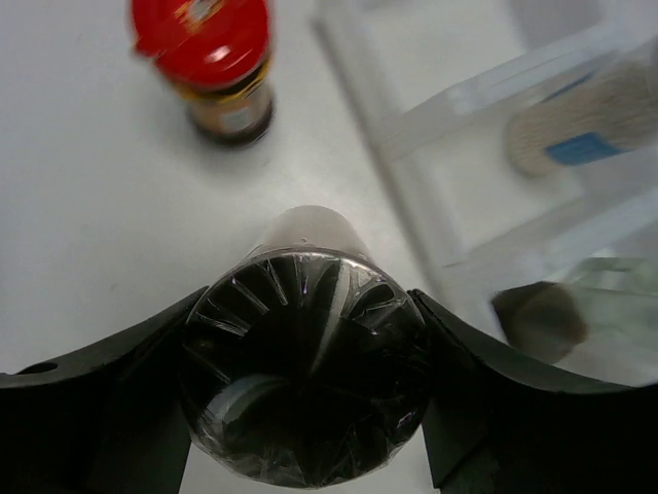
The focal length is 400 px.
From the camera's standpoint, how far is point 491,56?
35.3cm

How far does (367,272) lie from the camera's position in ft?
0.32

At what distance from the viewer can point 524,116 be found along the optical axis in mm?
319

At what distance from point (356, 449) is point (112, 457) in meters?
0.05

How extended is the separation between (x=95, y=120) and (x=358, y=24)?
0.22 meters

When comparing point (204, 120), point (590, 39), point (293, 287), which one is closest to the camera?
point (293, 287)

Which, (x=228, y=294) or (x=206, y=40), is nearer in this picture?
(x=228, y=294)

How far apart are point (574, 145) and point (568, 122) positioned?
0.02 metres

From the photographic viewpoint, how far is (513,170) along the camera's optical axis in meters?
0.35

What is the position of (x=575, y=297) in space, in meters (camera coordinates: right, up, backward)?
(0.195, -0.036, -0.317)

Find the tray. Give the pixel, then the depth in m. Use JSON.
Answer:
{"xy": [432, 113], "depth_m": 0.275}

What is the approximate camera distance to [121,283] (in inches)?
12.30

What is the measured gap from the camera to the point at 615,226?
28.5cm

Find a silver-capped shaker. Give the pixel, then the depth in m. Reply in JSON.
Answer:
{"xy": [306, 381], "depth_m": 0.094}

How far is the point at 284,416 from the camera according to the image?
3.75 inches

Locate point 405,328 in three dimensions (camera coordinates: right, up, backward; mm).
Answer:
(19, -18, -98)

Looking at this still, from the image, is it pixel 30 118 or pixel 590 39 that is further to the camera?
pixel 30 118

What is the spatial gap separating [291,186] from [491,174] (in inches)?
6.91

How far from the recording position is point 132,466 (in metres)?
0.09
